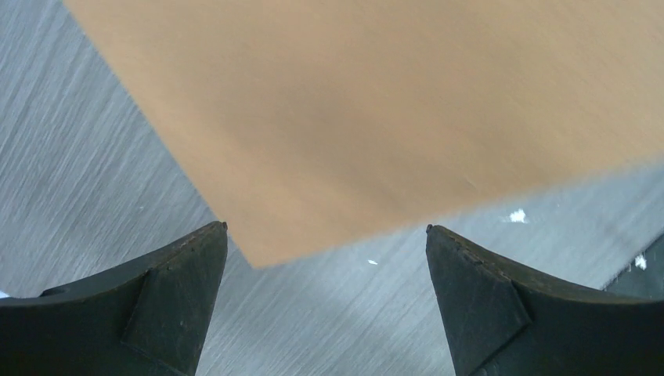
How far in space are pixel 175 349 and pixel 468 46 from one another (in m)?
0.247

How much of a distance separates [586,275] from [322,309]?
22.1 centimetres

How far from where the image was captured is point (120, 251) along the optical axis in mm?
282

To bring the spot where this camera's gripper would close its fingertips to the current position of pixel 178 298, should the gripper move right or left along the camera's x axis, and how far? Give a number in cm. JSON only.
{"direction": "left", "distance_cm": 4.4}

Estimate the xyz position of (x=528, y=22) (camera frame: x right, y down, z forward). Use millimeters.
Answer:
(136, -116, 231)

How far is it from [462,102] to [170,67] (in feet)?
0.708

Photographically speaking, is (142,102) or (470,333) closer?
(470,333)

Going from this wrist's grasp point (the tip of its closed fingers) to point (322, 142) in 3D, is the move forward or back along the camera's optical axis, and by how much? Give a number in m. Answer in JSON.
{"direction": "forward", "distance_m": 0.107}

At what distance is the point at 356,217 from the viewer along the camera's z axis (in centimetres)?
27.0

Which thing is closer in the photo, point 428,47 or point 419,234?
point 428,47

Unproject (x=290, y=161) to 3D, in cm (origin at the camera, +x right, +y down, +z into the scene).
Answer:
(-3.2, -2.2, 26.1)

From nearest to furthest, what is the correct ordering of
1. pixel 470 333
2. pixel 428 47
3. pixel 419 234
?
1. pixel 470 333
2. pixel 428 47
3. pixel 419 234

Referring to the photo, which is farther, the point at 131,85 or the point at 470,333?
the point at 131,85

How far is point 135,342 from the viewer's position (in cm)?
8.0

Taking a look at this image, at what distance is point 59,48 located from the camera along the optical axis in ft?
0.809

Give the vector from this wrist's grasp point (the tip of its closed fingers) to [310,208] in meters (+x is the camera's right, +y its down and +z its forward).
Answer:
(-0.014, -0.003, 0.120)

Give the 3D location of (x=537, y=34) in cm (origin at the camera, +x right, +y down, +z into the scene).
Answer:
(14.3, -10.8, 23.3)

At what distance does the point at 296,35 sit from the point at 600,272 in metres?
0.306

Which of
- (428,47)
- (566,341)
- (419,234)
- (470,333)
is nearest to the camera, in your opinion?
(566,341)

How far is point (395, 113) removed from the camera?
25.0cm

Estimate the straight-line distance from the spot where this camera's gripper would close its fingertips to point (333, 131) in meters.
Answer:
0.122

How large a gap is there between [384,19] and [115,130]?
0.218 meters

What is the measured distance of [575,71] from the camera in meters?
0.238

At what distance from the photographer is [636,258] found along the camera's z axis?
0.892 feet

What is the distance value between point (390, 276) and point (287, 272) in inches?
3.36

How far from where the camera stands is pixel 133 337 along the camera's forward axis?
3.11 inches

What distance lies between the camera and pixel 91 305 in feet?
0.214
